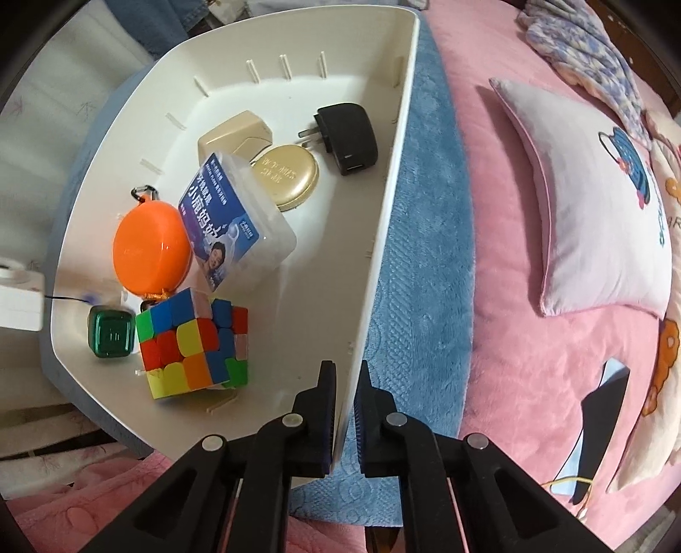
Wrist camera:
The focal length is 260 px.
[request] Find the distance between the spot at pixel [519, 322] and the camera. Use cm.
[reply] About 28.8 centimeters.
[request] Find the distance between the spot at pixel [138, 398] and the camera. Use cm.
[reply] About 12.2 centimeters.
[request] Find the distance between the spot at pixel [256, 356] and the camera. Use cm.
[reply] About 17.3 centimeters.
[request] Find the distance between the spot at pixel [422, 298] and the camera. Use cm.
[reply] About 16.4 centimeters.
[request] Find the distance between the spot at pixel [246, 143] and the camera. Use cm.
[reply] About 16.6 centimeters.
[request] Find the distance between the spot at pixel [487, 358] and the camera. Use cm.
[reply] About 29.6 centimeters.
